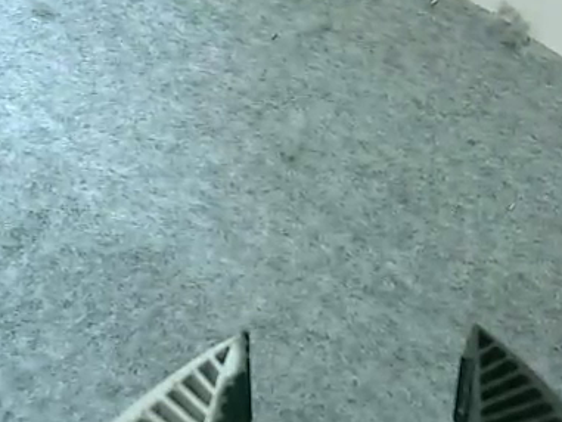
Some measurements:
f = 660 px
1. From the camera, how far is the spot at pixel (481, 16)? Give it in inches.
roughly 18.3in
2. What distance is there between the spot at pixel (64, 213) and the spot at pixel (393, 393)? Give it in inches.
roughly 6.1in
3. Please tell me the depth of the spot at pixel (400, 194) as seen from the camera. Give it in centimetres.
roughly 33.0cm
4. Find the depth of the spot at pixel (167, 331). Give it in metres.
roughly 0.256m
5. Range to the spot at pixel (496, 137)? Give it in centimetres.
roughly 37.6cm
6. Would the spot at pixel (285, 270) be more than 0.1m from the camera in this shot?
yes
